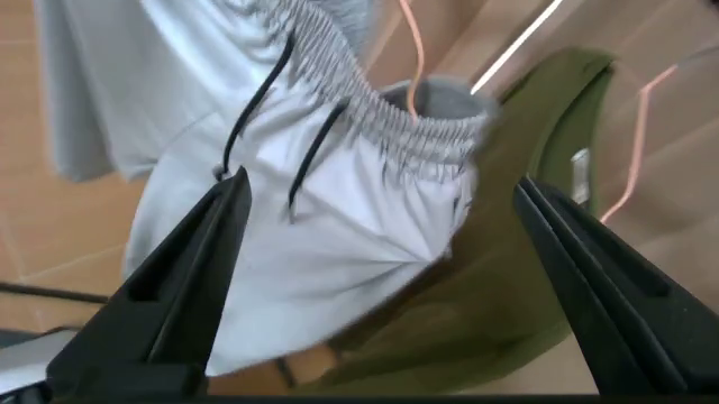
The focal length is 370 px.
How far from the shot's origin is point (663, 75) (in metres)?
0.43

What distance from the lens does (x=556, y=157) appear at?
1.245 ft

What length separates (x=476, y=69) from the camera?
708 millimetres

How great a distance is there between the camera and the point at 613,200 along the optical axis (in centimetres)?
53.7

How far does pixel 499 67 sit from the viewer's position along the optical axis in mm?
641

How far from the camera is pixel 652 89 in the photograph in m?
0.44

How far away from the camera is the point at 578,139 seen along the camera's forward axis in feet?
1.21

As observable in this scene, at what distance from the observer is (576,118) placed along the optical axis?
0.38m

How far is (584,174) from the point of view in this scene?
34.4 cm
